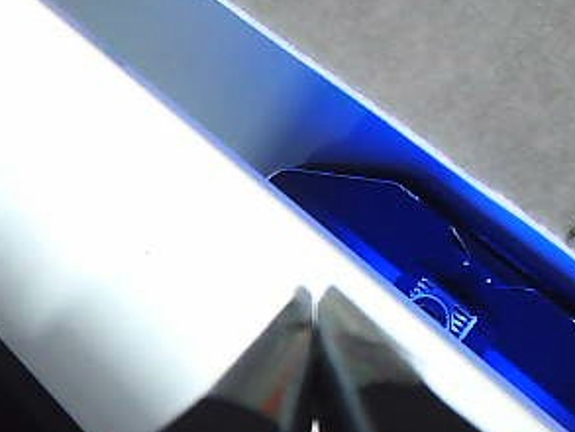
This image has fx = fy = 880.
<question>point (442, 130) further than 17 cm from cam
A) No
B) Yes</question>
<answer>B)</answer>
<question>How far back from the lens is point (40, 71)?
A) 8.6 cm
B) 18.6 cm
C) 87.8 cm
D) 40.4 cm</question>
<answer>D)</answer>
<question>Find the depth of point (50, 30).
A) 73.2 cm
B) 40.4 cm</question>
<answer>B)</answer>
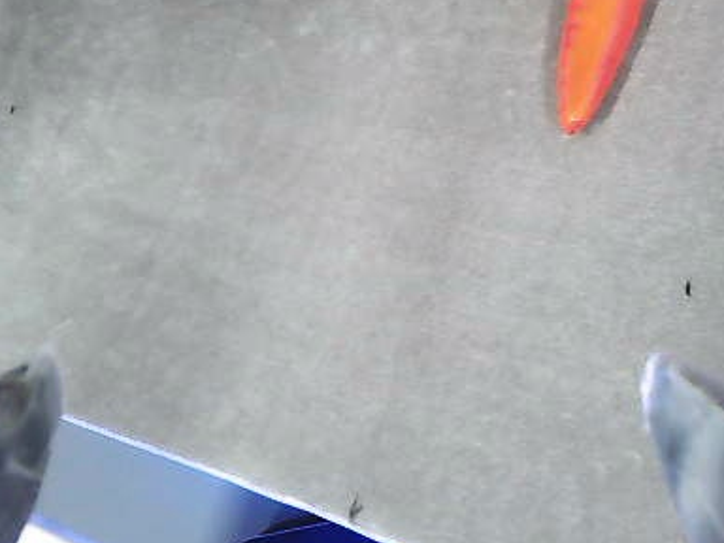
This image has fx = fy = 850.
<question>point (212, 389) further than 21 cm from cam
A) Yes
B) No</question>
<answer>A)</answer>
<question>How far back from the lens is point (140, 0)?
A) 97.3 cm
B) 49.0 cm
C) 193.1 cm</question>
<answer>B)</answer>
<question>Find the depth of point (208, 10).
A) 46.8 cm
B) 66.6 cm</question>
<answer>A)</answer>
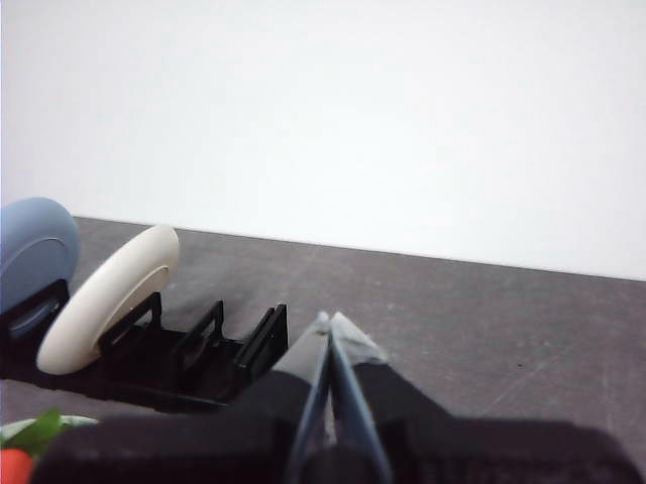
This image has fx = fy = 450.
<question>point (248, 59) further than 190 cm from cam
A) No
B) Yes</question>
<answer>A)</answer>
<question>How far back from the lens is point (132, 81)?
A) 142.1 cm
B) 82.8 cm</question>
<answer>B)</answer>
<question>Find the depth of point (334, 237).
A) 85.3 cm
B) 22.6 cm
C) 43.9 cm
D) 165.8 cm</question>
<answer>A)</answer>
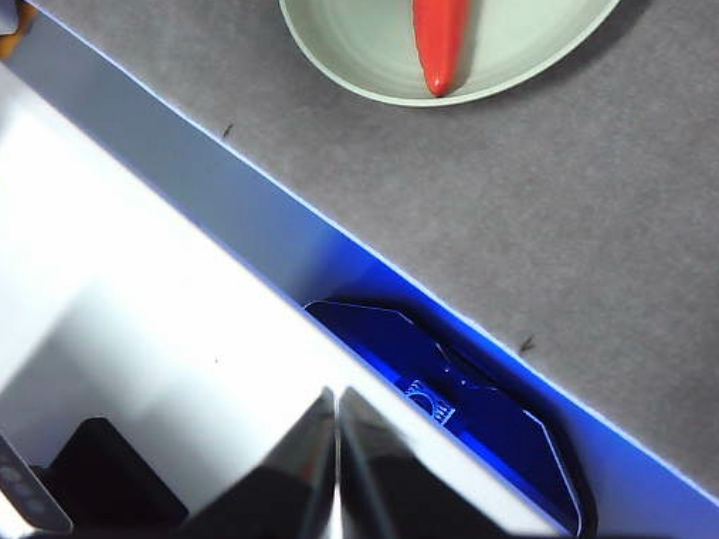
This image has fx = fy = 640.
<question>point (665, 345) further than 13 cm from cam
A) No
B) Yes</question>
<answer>B)</answer>
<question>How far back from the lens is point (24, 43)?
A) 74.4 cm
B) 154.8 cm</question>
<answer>B)</answer>
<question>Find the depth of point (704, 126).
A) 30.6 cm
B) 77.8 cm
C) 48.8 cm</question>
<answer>A)</answer>
